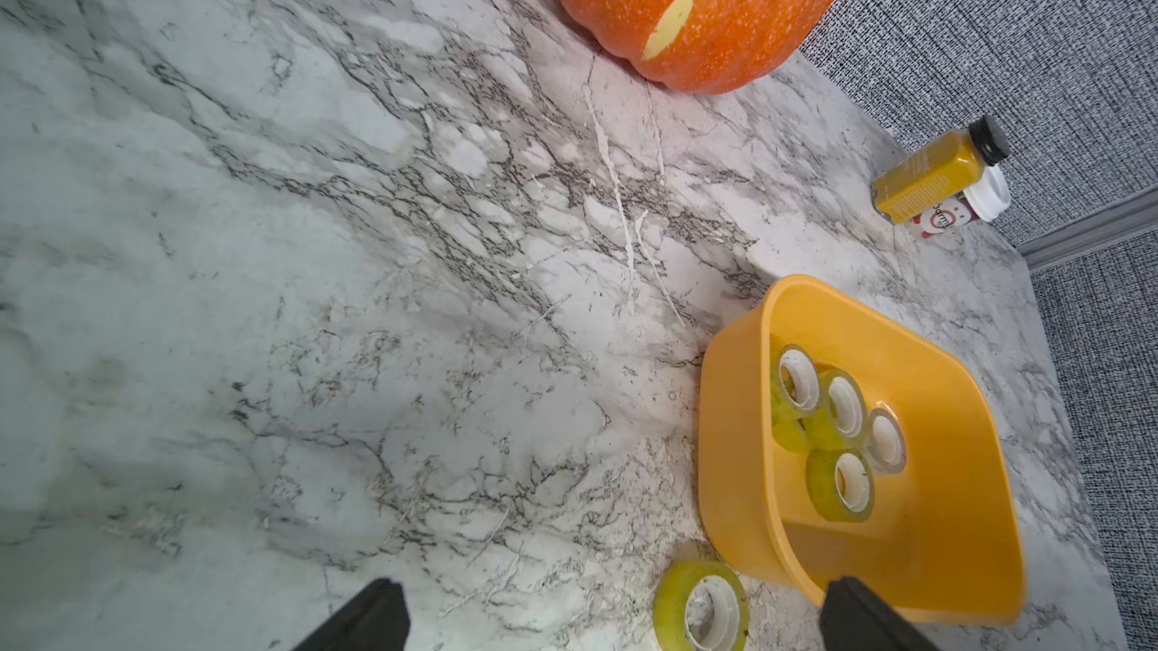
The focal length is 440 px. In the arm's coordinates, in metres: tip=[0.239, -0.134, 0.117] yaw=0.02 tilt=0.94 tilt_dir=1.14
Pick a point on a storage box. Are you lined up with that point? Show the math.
Storage box: at (732, 439)
Spot straight below the gripper: (473, 560)
Error right in the picture ≈ 0.110 m
Error up in the picture ≈ 0.049 m
Picture right, in the arm's axes = (cos(yaw), sin(yaw)) = (cos(0.02), sin(0.02)) = (1.000, 0.020)
Picture up, in the arm's axes = (-sin(yaw), cos(yaw)) = (-0.020, 1.000)
Move = error right × picture right + error up × picture up = 0.110 × (1.000, 0.020) + 0.049 × (-0.020, 1.000) = (0.109, 0.051) m
Goal = tip + move = (0.239, -0.134) + (0.109, 0.051) = (0.348, -0.083) m
Length of the move = √(0.109² + 0.051²) = 0.120 m
Lined up (within 0.02 m)? 0.120 ≥ 0.02, so no
